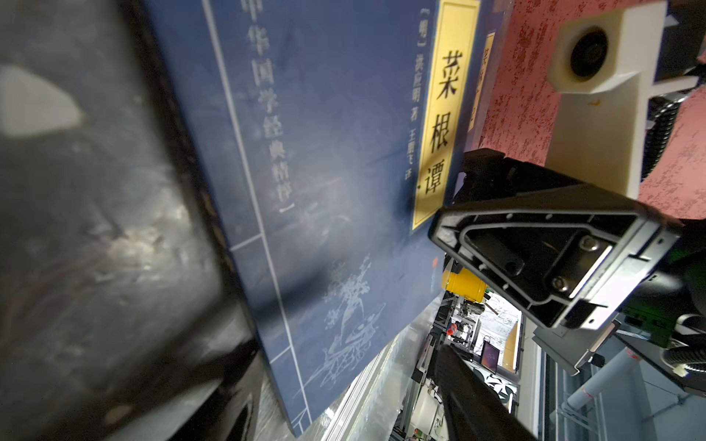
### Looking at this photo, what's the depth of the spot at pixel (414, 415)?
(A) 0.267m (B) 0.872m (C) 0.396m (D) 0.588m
(B) 0.872m

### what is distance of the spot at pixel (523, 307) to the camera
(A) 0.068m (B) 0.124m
(B) 0.124m

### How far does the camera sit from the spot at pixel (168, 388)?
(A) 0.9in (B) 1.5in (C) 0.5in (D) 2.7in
(D) 2.7in

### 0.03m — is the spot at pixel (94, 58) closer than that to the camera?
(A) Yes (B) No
(B) No

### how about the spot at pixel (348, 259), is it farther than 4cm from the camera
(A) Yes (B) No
(A) Yes

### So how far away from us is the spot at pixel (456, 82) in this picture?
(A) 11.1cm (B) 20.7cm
(A) 11.1cm

